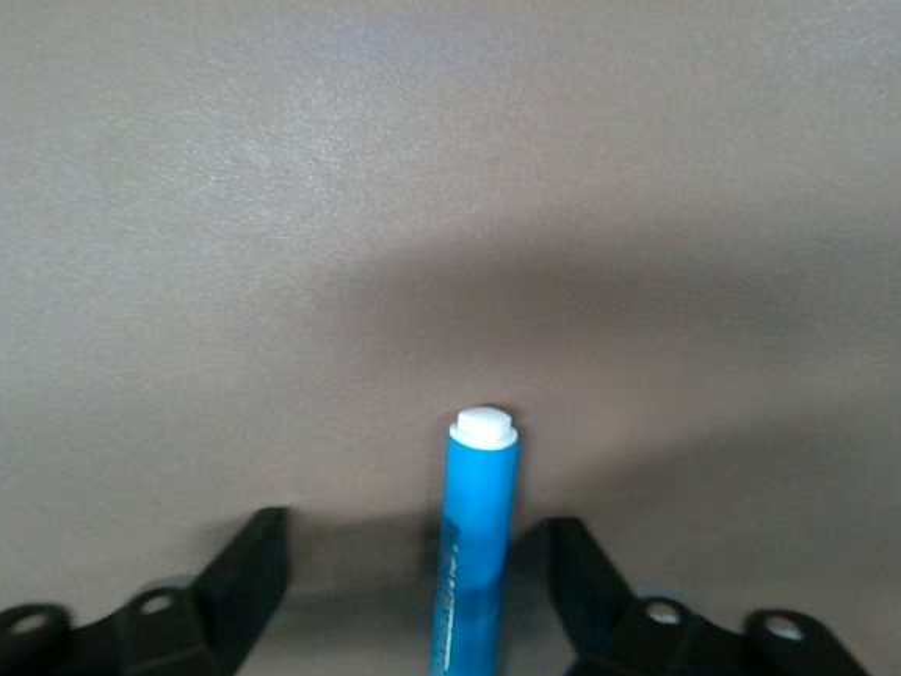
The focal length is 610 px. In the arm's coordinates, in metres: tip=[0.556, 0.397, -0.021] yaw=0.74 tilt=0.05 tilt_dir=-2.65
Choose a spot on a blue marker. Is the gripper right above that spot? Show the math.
Blue marker: at (475, 551)
Where the gripper would land: (426, 537)
Offset right in the image ≈ 0.014 m
Offset up in the image ≈ 0.008 m (as if seen from straight overhead; perspective puts the point's pixel below the landing spot)
Image right, in the arm's axes = (cos(yaw), sin(yaw)) = (cos(0.74), sin(0.74)) = (0.738, 0.674)
Image up, in the arm's axes = (-sin(yaw), cos(yaw)) = (-0.674, 0.738)
Move = offset right × image right + offset up × image up = 0.014 × (0.738, 0.674) + 0.008 × (-0.674, 0.738) = (0.005, 0.015) m
New position = tip + move = (0.556, 0.397) + (0.005, 0.015) = (0.561, 0.412) m
Distance to move = √(0.005² + 0.015²) = 0.016 m
Lined up (within 0.02 m)? 0.016 < 0.02, so yes
